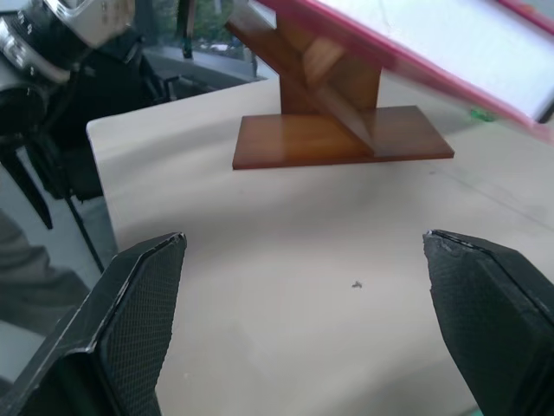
Straight-line distance, point 126,215 to point 489,284 (inches)?
Answer: Estimated: 15.6 inches.
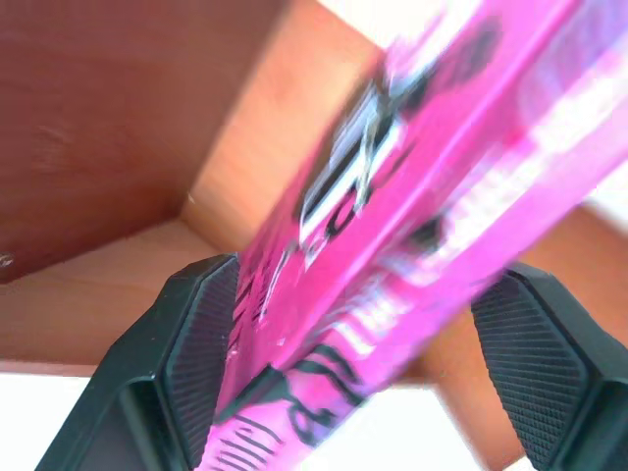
Straight-line distance, point 536,446 to point 564,336 (inches)?
Answer: Estimated: 0.9 inches.
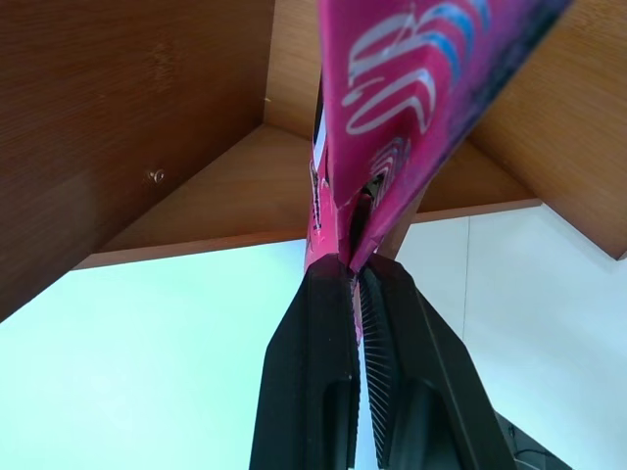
Straight-line distance, point 75,252 to point 127,163 (inches)?
Answer: Estimated: 2.0 inches.
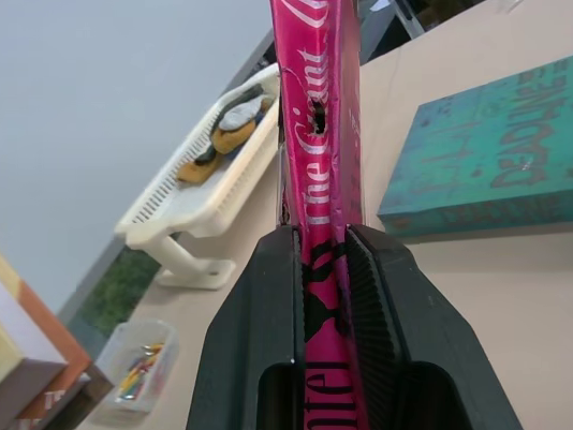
Straight-line distance, point 314,319 to point 255,82 (inches)?
Answer: Estimated: 27.4 inches.
